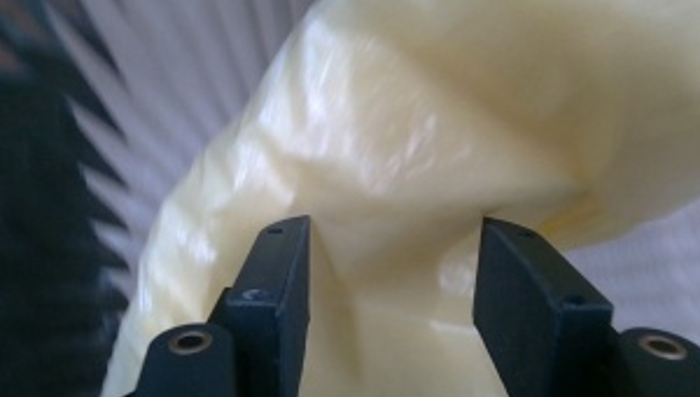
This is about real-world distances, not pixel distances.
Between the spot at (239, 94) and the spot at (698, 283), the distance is 325 millimetres.
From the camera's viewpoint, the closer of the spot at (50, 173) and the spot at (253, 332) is the spot at (253, 332).
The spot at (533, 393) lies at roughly 77 millimetres from the camera.
